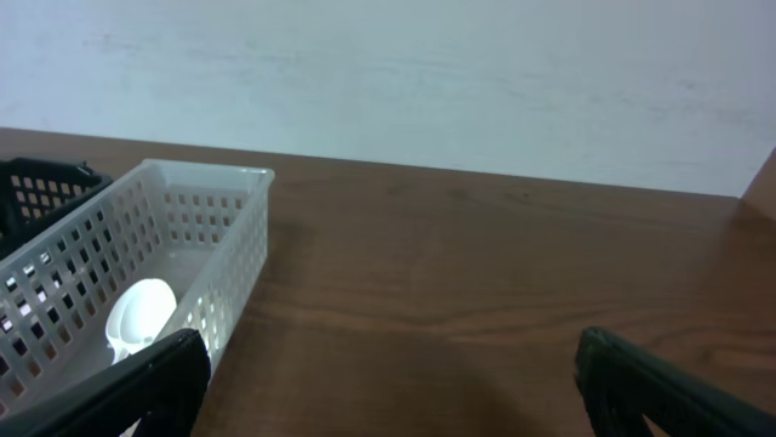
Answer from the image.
remaining stroke from the fingertips to the black basket at 46,187:
24.9 cm.
gap fingertips the white basket at 171,226:
35.8 cm.
lateral correction for the black basket at 46,187:
Left.
